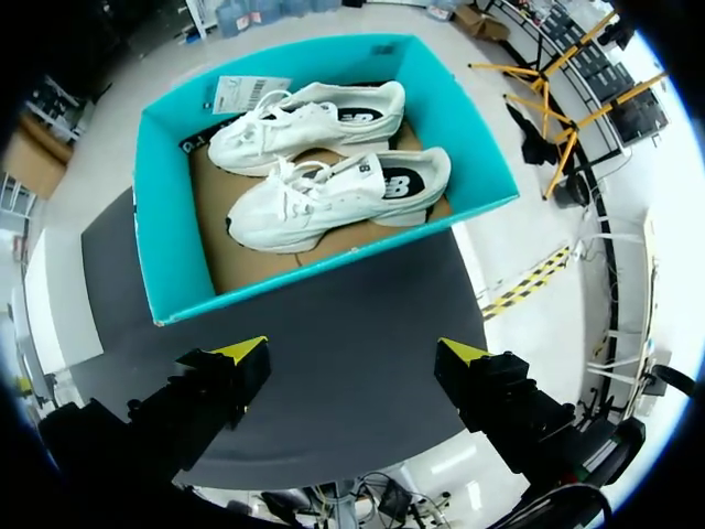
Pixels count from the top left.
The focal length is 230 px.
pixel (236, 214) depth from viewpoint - 0.265 meters
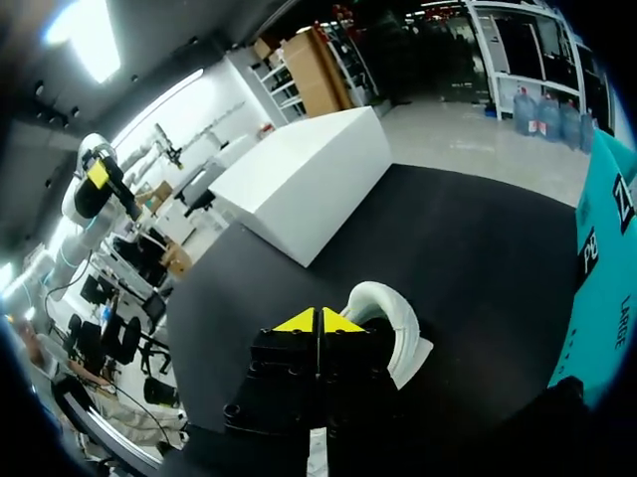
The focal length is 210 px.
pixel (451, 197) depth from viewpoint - 0.303 meters
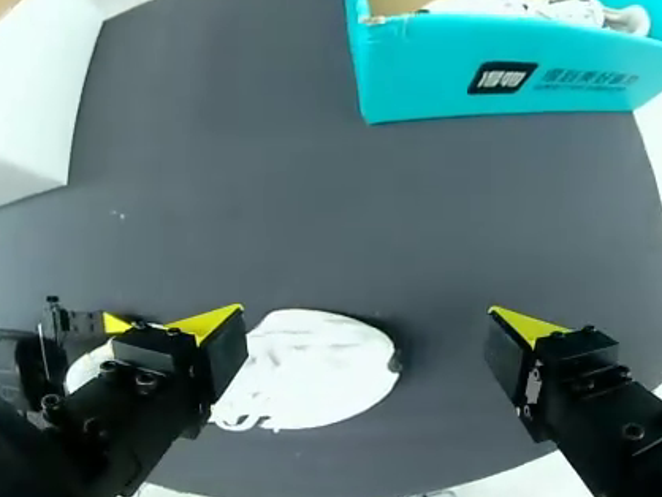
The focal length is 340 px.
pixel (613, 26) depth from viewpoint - 0.227 meters
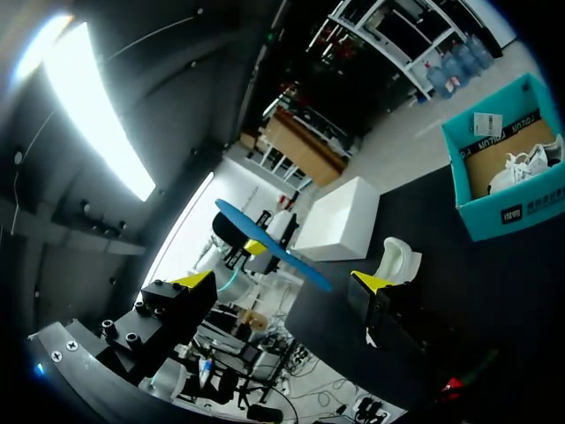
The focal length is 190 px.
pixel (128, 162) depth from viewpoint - 1.326 meters
